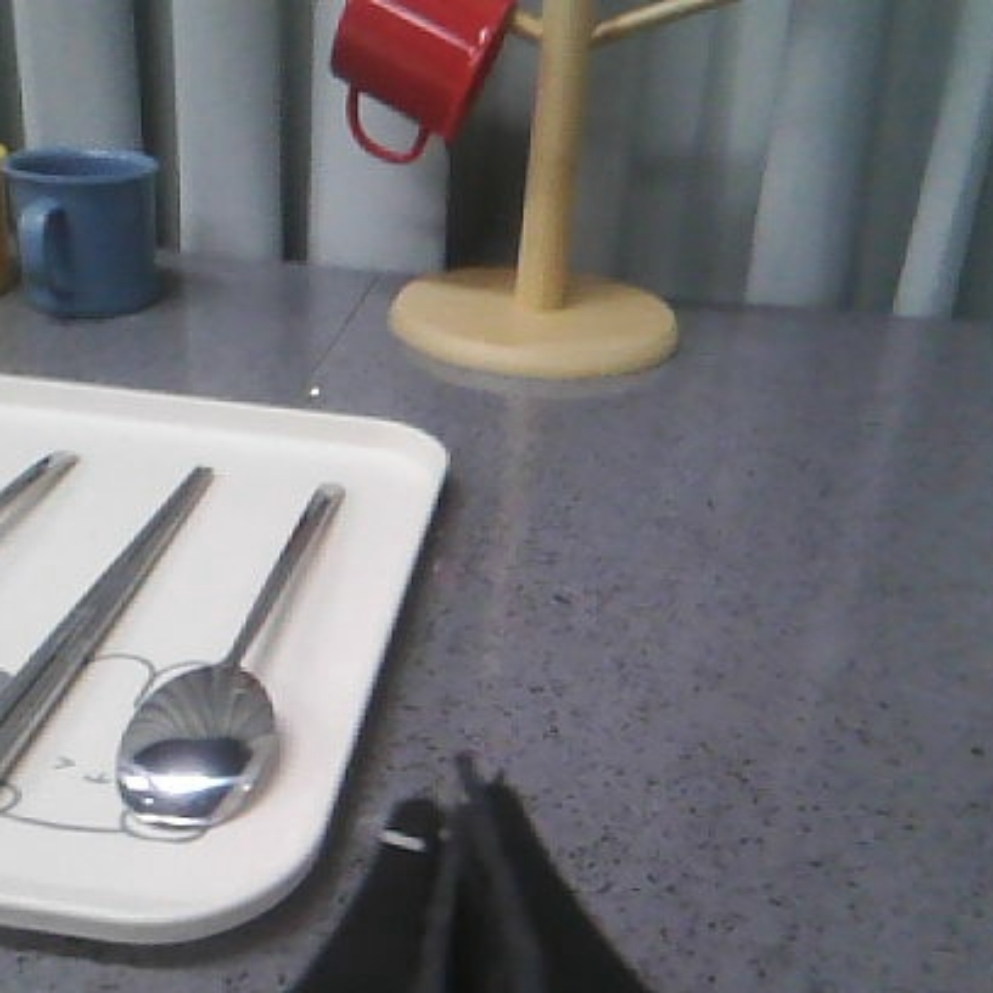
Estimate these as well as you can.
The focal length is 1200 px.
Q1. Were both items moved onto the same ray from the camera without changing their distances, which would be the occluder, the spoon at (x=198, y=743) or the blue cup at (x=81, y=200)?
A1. the spoon

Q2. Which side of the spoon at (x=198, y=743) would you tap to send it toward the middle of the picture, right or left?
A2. left

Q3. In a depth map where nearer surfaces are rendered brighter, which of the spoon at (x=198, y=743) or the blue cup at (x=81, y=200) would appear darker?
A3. the blue cup

